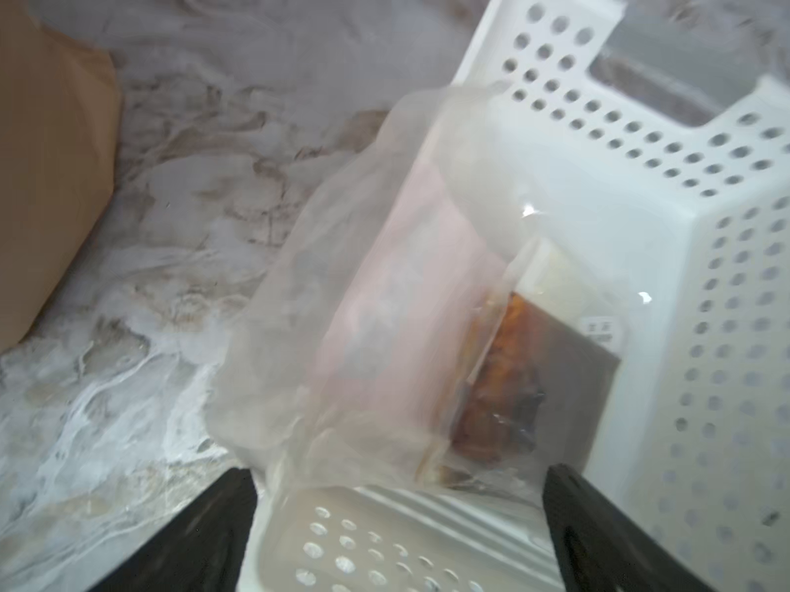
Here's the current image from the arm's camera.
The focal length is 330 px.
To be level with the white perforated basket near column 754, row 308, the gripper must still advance 10.4 centimetres.
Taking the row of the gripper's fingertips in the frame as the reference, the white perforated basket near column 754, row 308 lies above it.
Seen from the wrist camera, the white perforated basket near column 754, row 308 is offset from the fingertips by 20.0 centimetres to the right.
